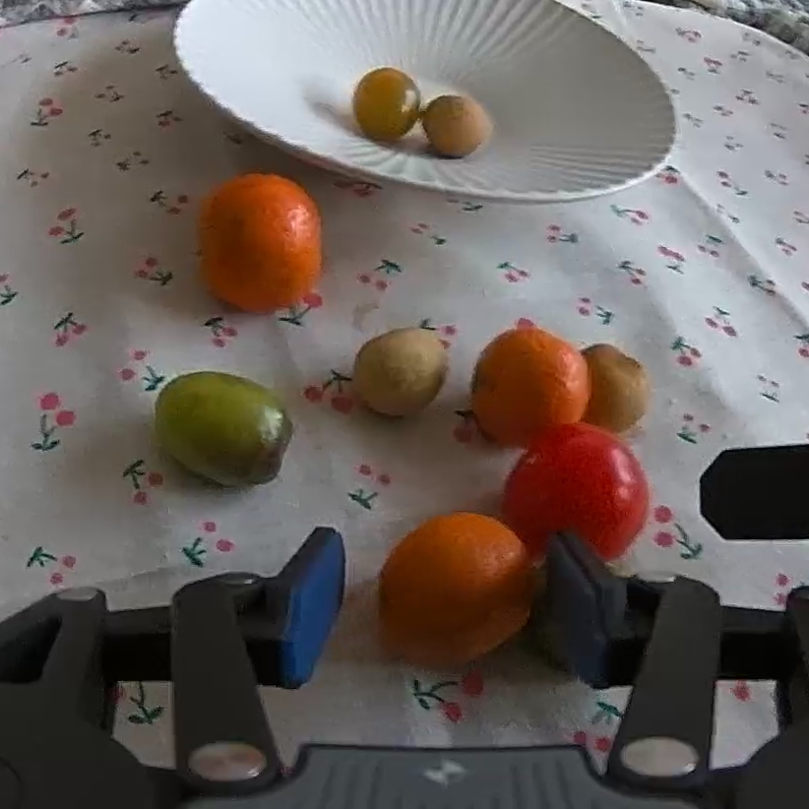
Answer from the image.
<question>In a left-to-right mirrored copy of this picture, which half holds the orange at <257, 219>: right or left?</question>
<answer>right</answer>
<question>Would a gripper moving from the orange at <257, 219> to the small brown fruit at <400, 371> need to go leftward in the frame?</question>
<answer>no</answer>
